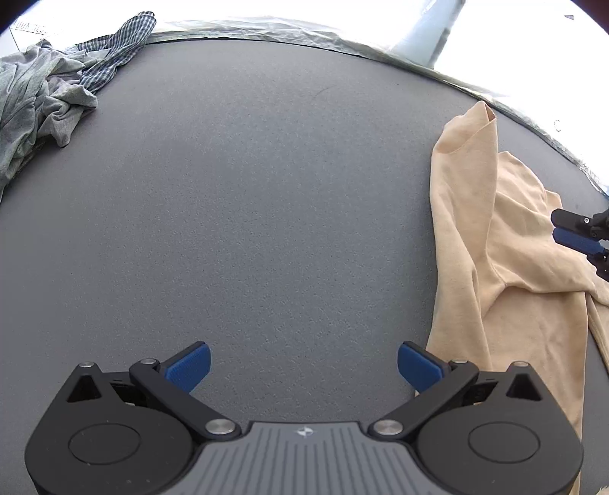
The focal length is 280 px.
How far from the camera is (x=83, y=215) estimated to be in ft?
0.647

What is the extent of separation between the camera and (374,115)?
0.969 feet

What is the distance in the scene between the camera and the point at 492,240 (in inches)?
9.34

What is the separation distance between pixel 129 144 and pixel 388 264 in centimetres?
28.1

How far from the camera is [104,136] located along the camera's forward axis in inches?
9.25

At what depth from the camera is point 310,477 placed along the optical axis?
0.147 ft

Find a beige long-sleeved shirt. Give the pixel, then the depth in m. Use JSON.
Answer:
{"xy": [491, 274], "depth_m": 0.216}

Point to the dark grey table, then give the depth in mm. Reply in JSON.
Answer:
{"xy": [267, 198], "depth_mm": 225}

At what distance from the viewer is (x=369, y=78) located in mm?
337

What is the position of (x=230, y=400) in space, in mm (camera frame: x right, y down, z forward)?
(-47, 78, 166)

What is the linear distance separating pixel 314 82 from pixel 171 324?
0.333 m

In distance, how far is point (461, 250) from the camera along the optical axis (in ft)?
0.681

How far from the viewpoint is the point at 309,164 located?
9.70 inches

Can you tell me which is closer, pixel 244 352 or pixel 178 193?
pixel 244 352

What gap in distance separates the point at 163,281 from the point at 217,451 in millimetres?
164

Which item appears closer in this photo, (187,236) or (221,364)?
(221,364)

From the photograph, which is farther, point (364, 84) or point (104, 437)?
point (364, 84)

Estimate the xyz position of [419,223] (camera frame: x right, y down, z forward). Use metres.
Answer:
(0.103, -0.049, 0.238)

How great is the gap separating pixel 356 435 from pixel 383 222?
0.201m
